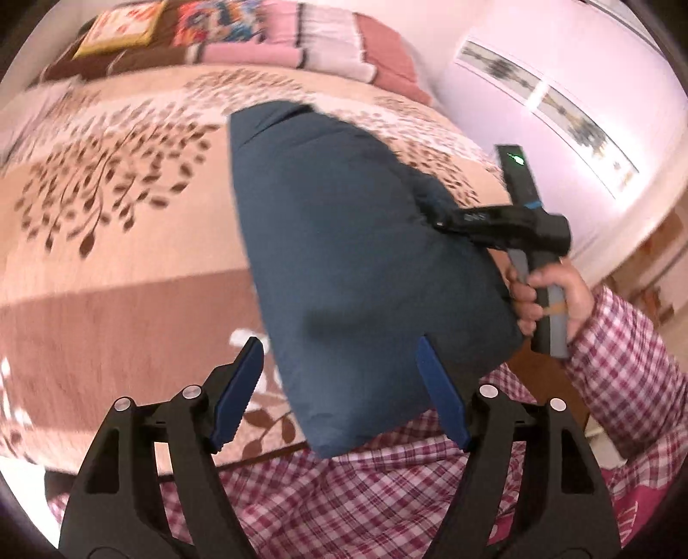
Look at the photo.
What is the depth value of the spot at pixel column 128, row 263, in centimeters? Roughly is fine.

20 cm

Along the viewing direction, how far away is the spot at pixel column 468, row 150, in centimeters? Roughly is fine.

87 cm

Depth of the spot at pixel column 520, row 103 from the viewer, in centimeters? Roughly is fine.

115 cm

